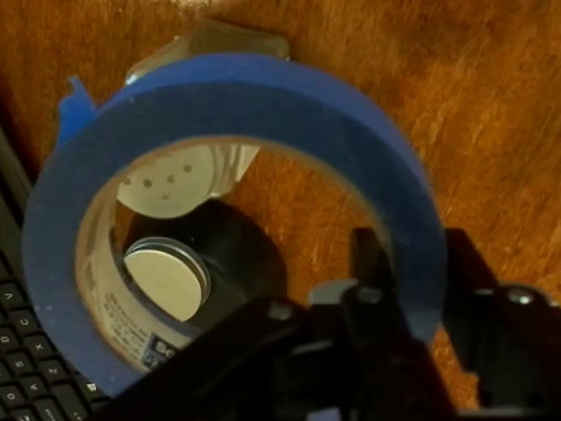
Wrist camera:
Q1. Now determine: pixel (541, 330) or pixel (397, 399), which is farther from the camera? Reply in plain English.
A1. Pixel (541, 330) is deeper.

Q2. how far away is pixel (399, 56) from the camera in this shot
Measure in meters. Reply in plain English.
A2. Looks like 0.270 meters.

Q3. For this image, determine the depth of pixel (467, 369). Measure in meters. Reply in plain English.
A3. 0.140 meters, roughly.

